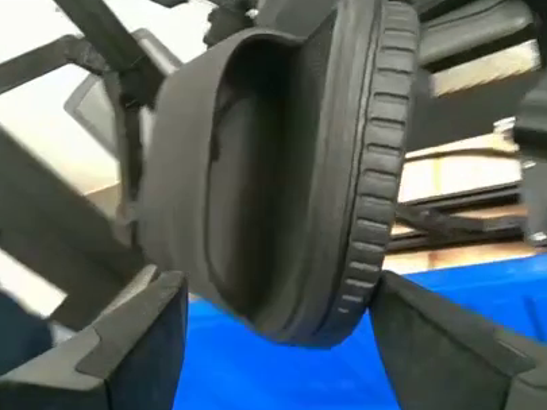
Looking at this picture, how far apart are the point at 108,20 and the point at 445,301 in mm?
418

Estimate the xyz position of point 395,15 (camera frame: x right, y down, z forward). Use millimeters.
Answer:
(27, -43, 103)

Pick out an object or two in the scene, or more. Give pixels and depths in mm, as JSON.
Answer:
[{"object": "black slide", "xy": [274, 171], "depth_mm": 119}]

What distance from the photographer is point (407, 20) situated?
103 mm

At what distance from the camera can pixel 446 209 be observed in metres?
0.554

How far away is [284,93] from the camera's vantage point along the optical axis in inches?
4.81

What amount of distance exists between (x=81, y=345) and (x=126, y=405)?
0.45 inches

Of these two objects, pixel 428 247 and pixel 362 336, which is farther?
pixel 428 247

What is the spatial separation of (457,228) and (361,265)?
0.461 meters

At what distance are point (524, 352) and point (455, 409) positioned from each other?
0.015 m

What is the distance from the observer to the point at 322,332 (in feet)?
0.348

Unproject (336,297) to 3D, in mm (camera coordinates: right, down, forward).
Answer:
(14, 21, 102)

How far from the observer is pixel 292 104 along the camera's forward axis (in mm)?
116

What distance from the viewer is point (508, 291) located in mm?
280

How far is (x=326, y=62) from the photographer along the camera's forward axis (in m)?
0.102

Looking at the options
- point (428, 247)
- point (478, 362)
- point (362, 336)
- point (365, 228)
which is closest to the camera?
point (478, 362)

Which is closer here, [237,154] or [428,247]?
[237,154]

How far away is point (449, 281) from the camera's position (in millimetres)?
291
